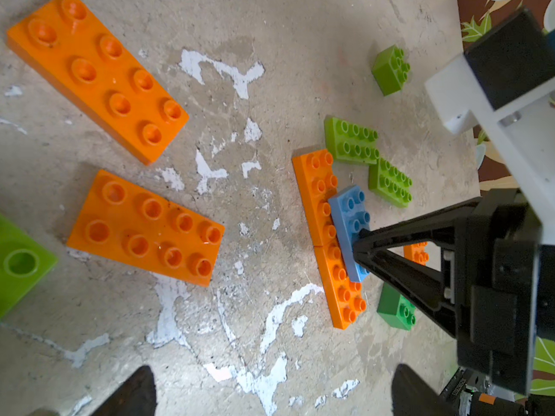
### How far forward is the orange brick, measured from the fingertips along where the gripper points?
5.1 cm

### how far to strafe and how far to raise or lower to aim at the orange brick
5.9 cm left / 2.7 cm up

